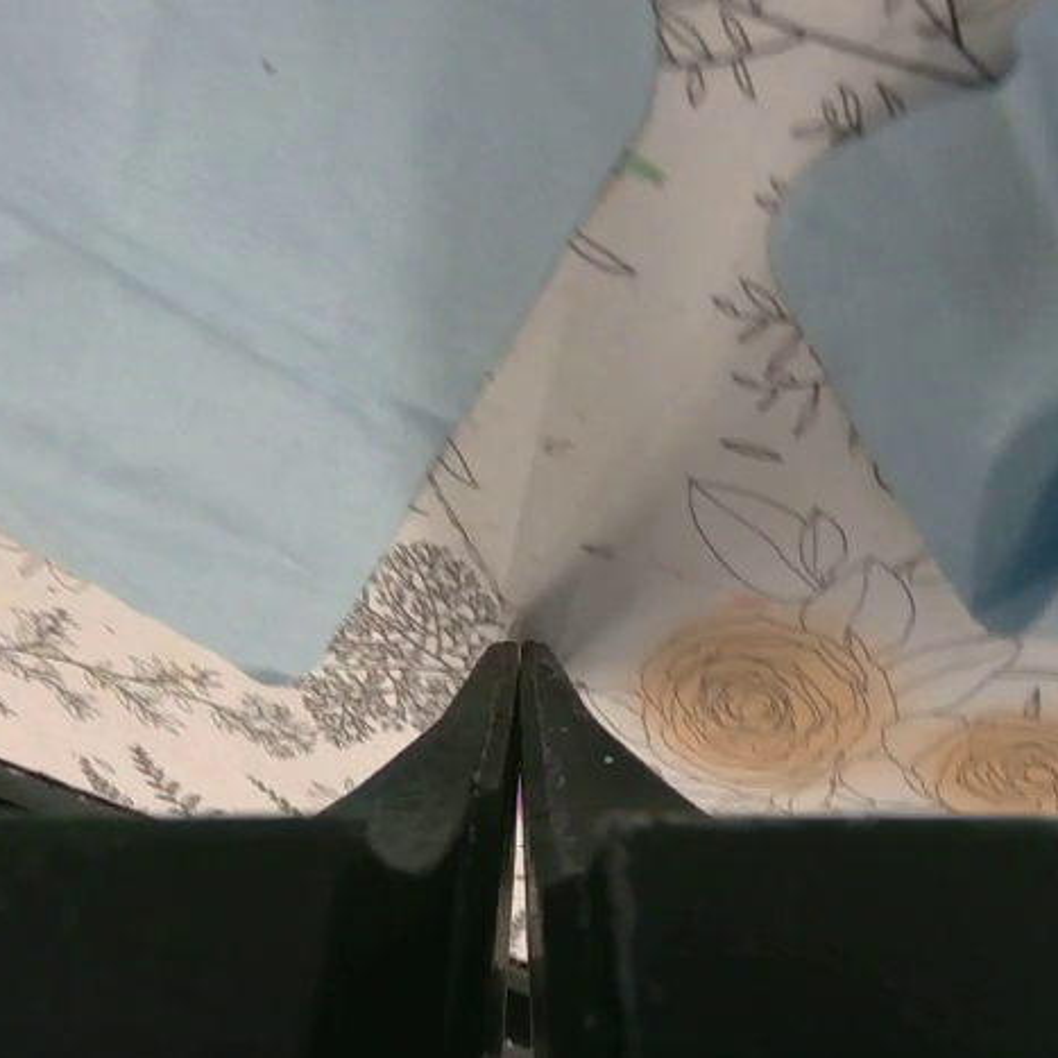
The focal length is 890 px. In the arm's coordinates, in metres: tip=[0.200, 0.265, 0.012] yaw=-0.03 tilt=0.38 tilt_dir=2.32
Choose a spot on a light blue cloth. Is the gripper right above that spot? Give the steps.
Light blue cloth: at (1007, 270)
Spot straight below the gripper: (521, 654)
Gap right in the image ~ 0.057 m
Gap up in the image ~ 0.071 m
Image right, in the arm's axes = (cos(yaw), sin(yaw)) = (cos(-0.03), sin(-0.03)) = (1.000, -0.030)
Image up, in the arm's axes = (-sin(yaw), cos(yaw)) = (0.030, 1.000)
Move = gap right * image right + gap up * image up = 0.057 * (1.000, -0.030) + 0.071 * (0.030, 1.000) = (0.059, 0.069) m
Goal = tip + move = (0.200, 0.265) + (0.059, 0.069) = (0.259, 0.334) m
Distance to move = sqrt(0.059**2 + 0.069**2) = 0.091 m
Lined up (within 0.02 m)? 0.091 >= 0.02, so no
